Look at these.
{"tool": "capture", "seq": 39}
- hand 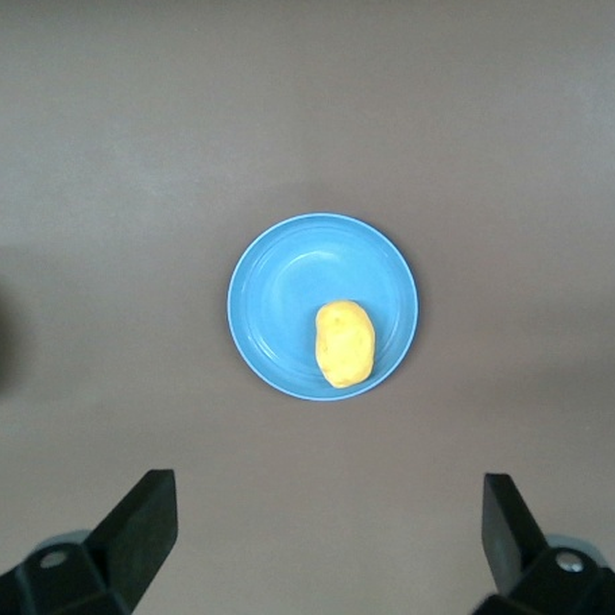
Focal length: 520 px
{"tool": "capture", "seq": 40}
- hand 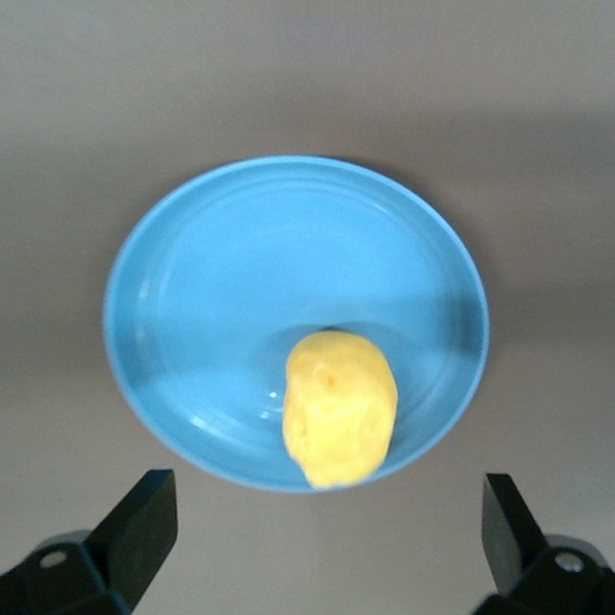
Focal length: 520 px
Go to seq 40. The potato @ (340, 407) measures 6.0 cm across.
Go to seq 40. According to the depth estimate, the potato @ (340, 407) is 26.3 cm from the camera.
